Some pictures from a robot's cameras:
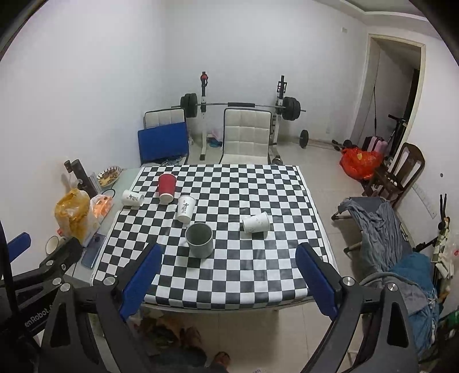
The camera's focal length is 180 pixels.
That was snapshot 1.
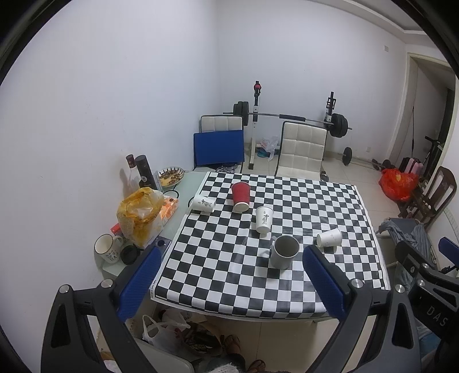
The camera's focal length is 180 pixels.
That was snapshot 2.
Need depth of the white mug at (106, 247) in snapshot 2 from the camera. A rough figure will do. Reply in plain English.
The white mug at (106, 247) in snapshot 2 has a depth from the camera of 56 cm.
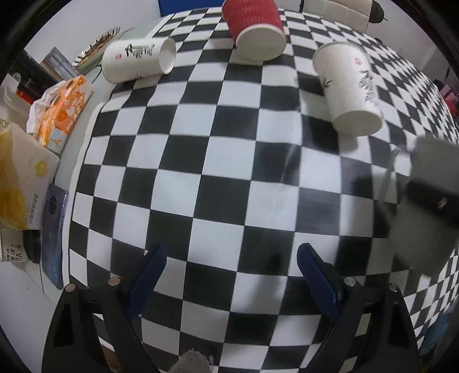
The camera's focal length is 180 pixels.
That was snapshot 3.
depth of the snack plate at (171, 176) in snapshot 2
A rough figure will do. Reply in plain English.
Seen from the camera, the snack plate at (171, 176) in snapshot 2 lies at a depth of 98 cm.
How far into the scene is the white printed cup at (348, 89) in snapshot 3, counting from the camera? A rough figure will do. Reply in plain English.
The white printed cup at (348, 89) in snapshot 3 has a depth from the camera of 11 cm.
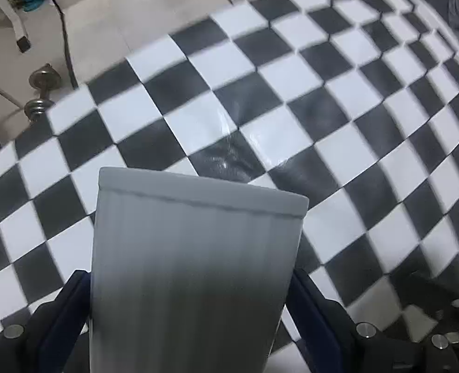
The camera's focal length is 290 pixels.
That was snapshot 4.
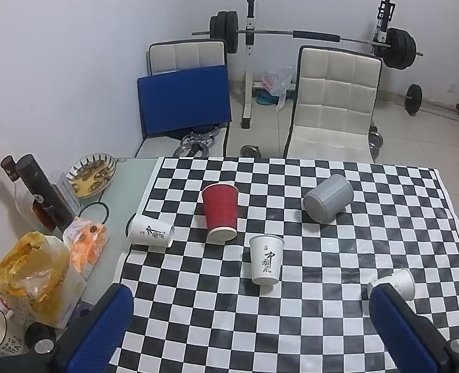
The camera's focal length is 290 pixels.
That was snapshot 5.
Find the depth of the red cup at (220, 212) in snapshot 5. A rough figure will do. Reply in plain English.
The scene depth at the red cup at (220, 212) in snapshot 5 is 64 cm.
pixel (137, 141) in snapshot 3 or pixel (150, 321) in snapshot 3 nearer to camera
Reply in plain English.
Measured from the camera, the closer of pixel (137, 141) in snapshot 3 and pixel (150, 321) in snapshot 3 is pixel (150, 321) in snapshot 3.
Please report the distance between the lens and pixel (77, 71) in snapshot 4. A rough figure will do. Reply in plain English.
The range from the camera to pixel (77, 71) in snapshot 4 is 59 cm.
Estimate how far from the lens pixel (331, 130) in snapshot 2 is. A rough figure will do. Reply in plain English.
Measured from the camera, pixel (331, 130) in snapshot 2 is 200 cm away.
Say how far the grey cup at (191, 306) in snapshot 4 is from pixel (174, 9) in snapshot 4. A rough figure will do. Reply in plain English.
From the grey cup at (191, 306) in snapshot 4 to pixel (174, 9) in snapshot 4 it is 77 cm.
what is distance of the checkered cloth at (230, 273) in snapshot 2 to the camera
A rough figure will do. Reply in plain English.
The checkered cloth at (230, 273) in snapshot 2 is at a depth of 57 cm.
